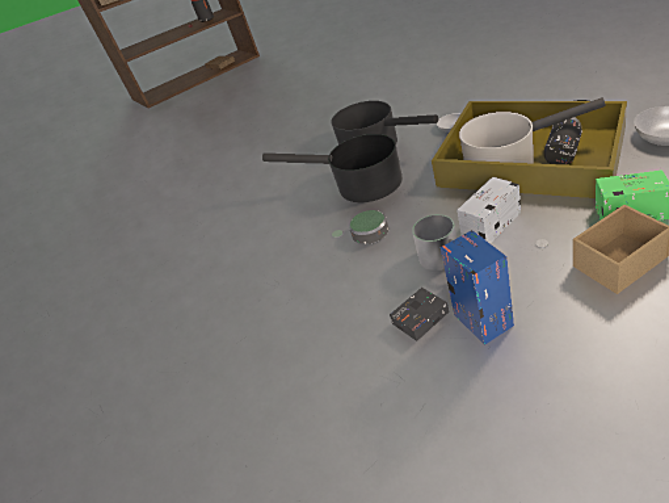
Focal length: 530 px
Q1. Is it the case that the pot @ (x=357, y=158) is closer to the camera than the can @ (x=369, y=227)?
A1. nope

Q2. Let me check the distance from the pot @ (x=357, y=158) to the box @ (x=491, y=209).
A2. 477 mm

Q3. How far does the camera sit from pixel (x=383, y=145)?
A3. 1350 mm

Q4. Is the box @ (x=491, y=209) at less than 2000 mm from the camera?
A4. yep

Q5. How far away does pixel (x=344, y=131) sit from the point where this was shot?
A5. 1410 mm

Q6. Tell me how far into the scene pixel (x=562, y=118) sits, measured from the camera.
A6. 1152 mm

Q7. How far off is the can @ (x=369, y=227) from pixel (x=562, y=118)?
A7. 512 mm

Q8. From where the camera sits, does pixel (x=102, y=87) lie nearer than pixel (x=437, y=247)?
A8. nope

